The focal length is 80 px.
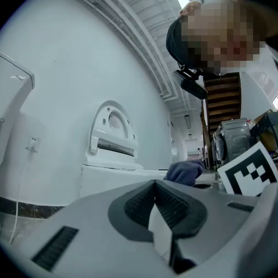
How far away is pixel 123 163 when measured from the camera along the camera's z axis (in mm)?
489

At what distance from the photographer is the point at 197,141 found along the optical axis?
149.86 inches

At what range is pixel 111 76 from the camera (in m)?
0.845

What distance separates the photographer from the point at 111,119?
695 millimetres

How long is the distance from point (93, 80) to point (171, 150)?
246.9 centimetres

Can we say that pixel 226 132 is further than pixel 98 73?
Yes

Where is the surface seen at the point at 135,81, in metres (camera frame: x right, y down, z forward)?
(-0.088, -0.991, 1.264)

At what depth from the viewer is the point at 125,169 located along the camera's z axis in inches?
18.96

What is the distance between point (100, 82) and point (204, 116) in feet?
11.704

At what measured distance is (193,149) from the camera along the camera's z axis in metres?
3.738

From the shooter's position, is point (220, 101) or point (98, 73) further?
point (220, 101)

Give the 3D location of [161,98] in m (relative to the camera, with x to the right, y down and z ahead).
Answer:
(0.693, -1.297, 2.336)

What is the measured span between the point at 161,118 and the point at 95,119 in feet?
6.046

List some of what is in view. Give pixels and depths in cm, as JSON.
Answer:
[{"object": "cloth", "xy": [184, 171], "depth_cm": 13.4}]

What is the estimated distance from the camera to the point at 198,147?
3.644m

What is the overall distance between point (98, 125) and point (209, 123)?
3194 millimetres

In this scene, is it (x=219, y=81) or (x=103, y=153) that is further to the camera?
(x=219, y=81)

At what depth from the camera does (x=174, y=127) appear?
3.072 metres
